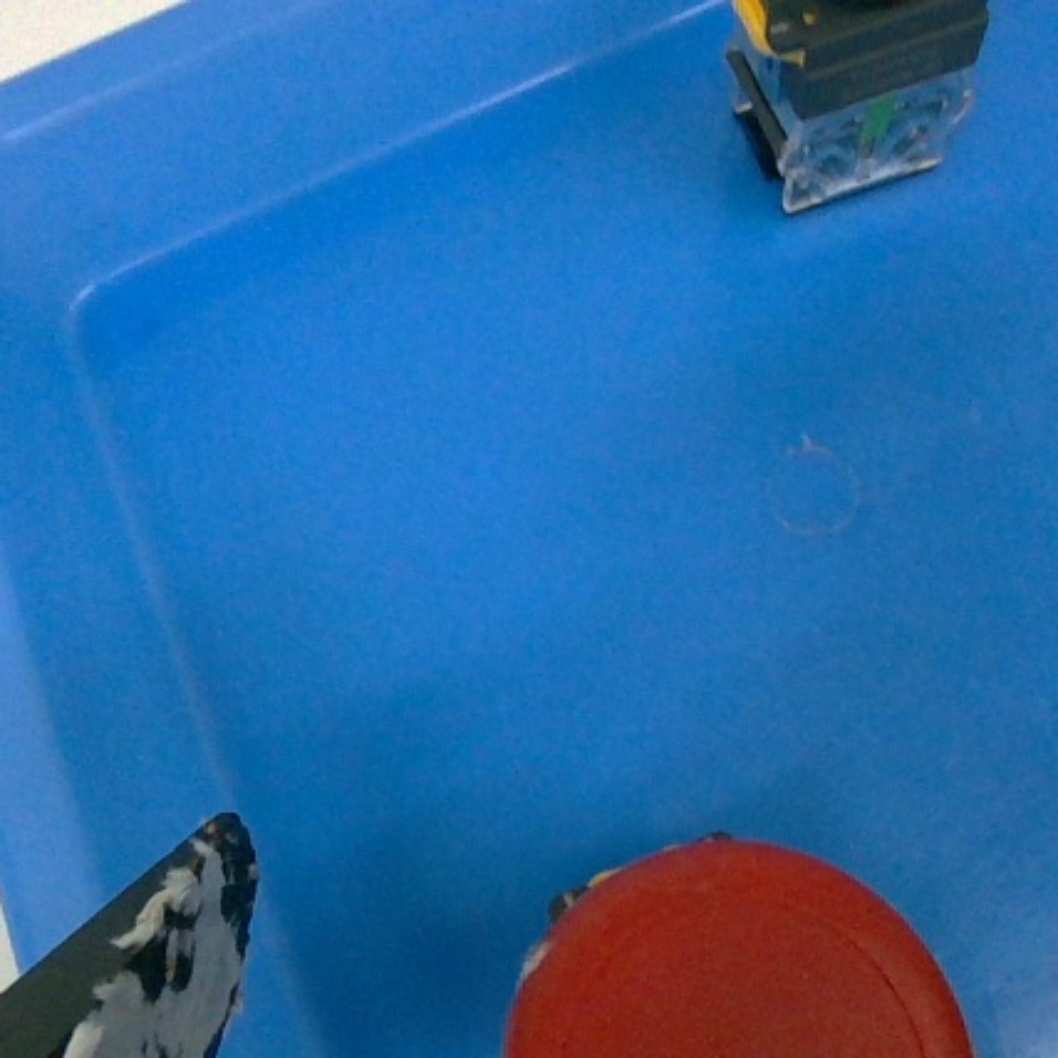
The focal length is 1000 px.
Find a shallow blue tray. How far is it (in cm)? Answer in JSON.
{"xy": [410, 472], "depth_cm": 17.7}
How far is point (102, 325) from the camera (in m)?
0.191
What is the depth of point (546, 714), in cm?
16.2
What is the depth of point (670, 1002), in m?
0.081
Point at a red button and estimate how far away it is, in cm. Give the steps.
Pixel: (737, 1022)
Endpoints: (511, 1014), (960, 1014)
Span in pixels = 960 - 511 = 449 px
Actual span ≈ 3.7 cm
Depth = focal length · actual span / span in pixels = 1000 · 3.7 / 449 = 8.2 cm
